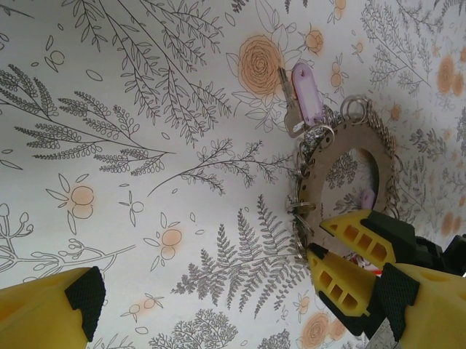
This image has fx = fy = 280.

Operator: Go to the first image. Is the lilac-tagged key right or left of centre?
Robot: right
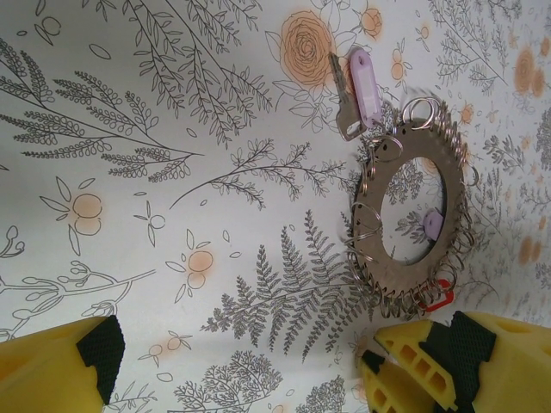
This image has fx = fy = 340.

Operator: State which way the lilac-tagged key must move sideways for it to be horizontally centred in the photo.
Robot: left
